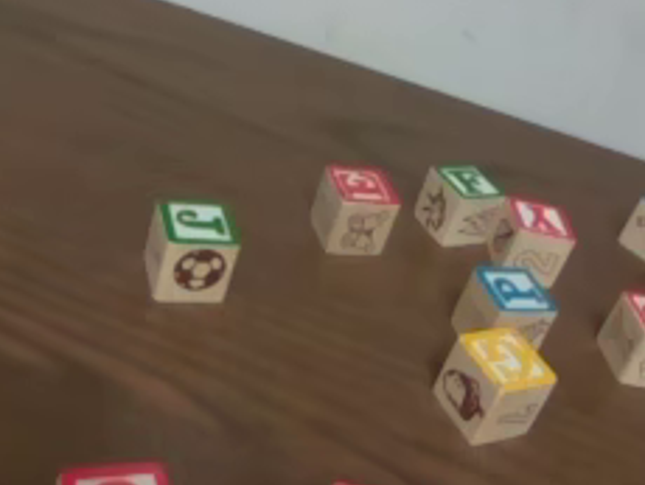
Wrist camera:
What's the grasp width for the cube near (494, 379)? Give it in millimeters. 43
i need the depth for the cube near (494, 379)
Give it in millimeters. 335
